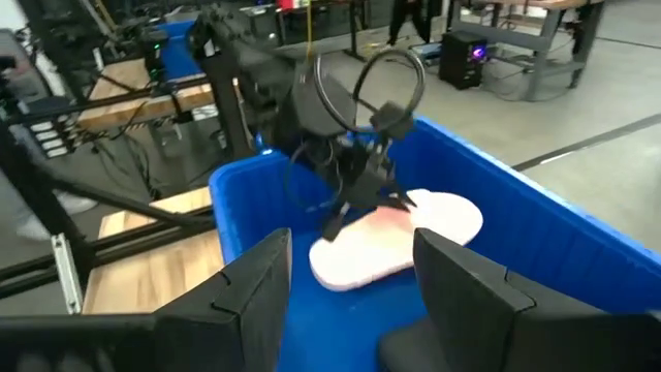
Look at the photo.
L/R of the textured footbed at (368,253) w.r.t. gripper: Right
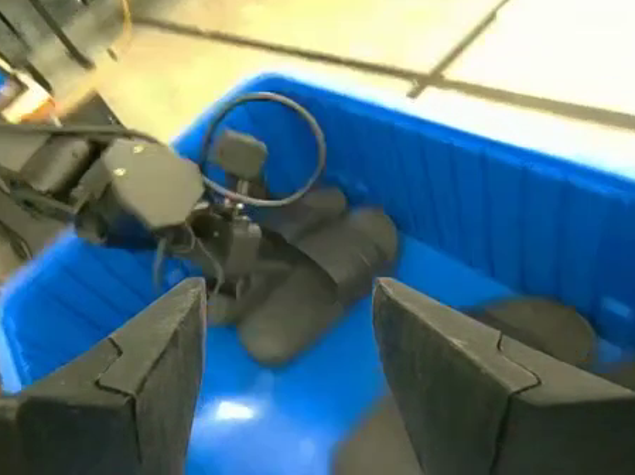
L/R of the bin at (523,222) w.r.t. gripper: Right
